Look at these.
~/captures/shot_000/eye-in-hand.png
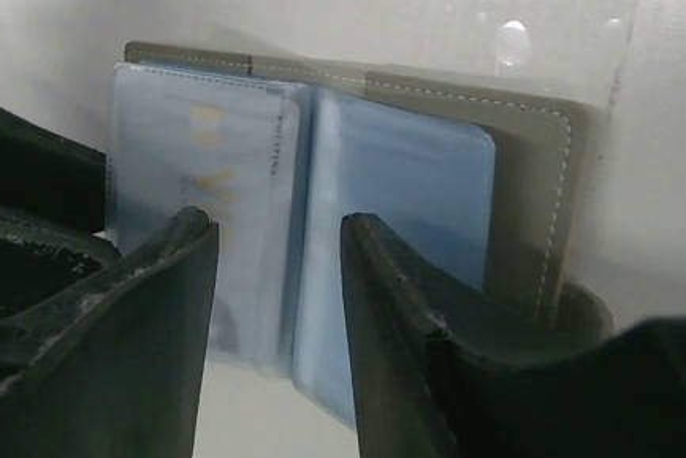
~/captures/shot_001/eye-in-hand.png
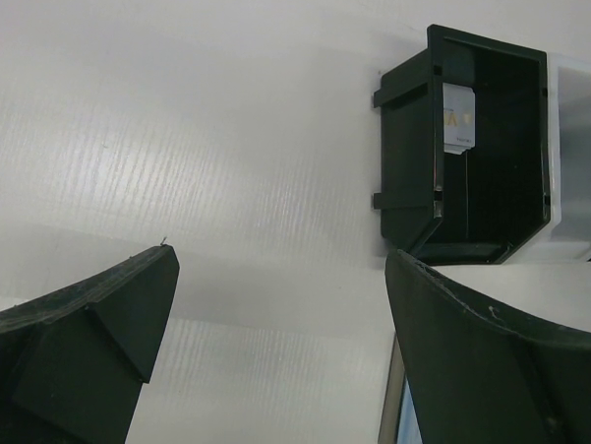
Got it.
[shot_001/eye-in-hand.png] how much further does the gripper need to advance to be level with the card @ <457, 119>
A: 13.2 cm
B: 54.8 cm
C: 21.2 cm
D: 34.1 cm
C
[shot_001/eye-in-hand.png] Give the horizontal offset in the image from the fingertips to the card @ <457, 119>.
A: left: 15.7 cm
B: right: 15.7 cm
B
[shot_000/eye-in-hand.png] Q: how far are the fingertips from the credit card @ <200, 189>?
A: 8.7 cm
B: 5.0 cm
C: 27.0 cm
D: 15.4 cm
B
